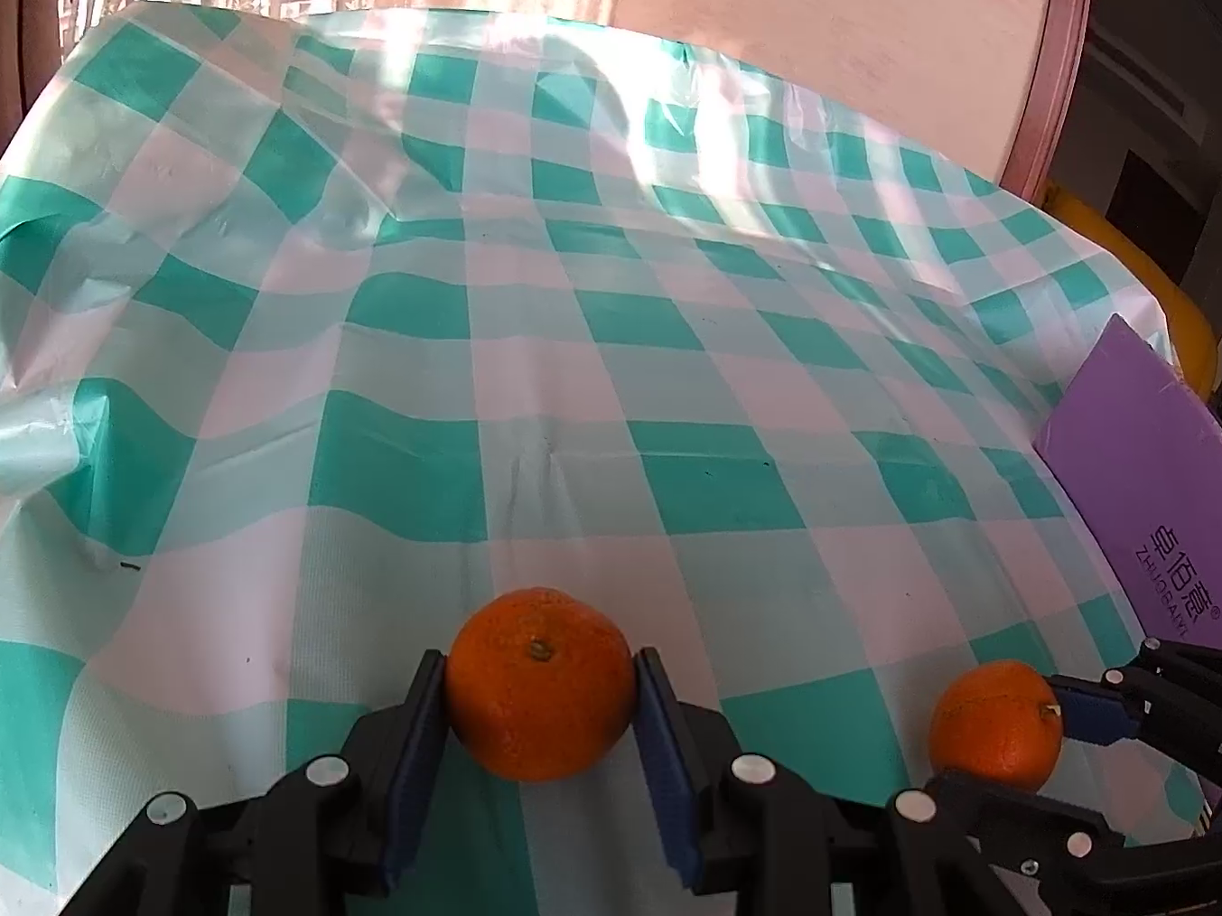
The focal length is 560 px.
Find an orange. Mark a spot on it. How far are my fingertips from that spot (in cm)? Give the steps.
Where the fingertips would meet: at (541, 673), depth: about 13.1 cm
Orange: at (537, 670), depth: about 10.2 cm
Ahead = object depth - fingertip depth = 10.2 - 13.1 = -2.9 cm
Right of the fingertips: about -0.1 cm
Down from the fingertips: about -0.8 cm
Distance = sqrt(ahead^2 + right^2 + down^2) = sqrt((-2.9)^2 + (-0.1)^2 + (-0.8)^2) = 3.0 cm
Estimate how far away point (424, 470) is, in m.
0.179
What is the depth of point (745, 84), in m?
0.411
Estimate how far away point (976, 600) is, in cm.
17.4
